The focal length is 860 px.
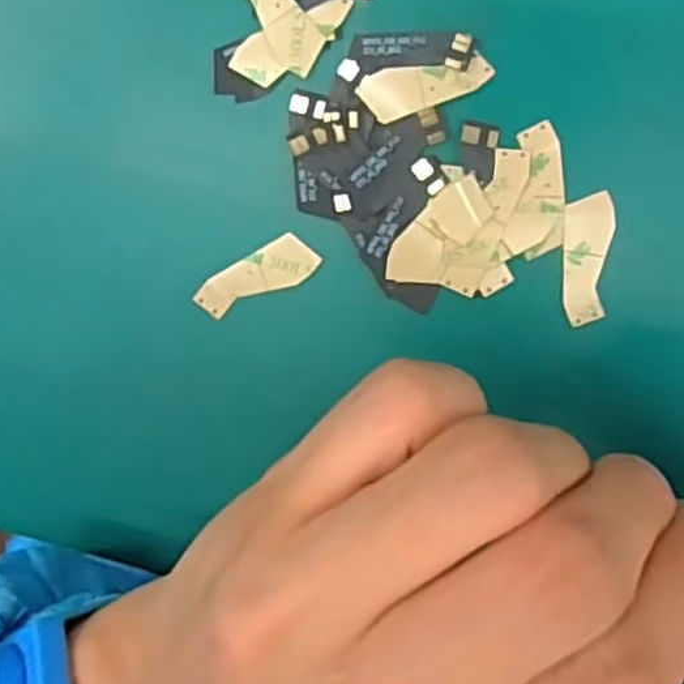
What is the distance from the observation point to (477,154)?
0.779ft

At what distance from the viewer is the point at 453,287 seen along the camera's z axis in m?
0.245

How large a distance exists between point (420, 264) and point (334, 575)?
0.421 ft

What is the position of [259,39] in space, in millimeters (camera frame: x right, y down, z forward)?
(-23, -87, 238)

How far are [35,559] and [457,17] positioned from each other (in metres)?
0.187

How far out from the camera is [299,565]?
0.437ft

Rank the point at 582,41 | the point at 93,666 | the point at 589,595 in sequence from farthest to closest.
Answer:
the point at 582,41 → the point at 93,666 → the point at 589,595

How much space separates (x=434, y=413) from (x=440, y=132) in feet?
0.407

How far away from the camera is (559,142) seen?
9.30 inches

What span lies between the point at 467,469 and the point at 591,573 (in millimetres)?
22

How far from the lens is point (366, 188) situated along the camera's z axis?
0.789 ft

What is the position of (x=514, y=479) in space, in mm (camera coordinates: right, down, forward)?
(25, 19, 126)

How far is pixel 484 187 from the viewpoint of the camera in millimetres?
238

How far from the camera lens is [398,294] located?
9.71 inches

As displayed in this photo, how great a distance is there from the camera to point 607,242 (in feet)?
0.789

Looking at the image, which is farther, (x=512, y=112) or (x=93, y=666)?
(x=512, y=112)

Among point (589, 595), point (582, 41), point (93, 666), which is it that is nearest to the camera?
point (589, 595)

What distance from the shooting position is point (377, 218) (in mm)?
242

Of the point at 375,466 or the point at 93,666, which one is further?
the point at 93,666

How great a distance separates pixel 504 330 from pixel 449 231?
33mm

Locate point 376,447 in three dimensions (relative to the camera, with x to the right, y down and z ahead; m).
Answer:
(0.006, 0.016, 0.136)

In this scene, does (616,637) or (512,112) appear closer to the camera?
(616,637)

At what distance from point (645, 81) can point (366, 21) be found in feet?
0.265
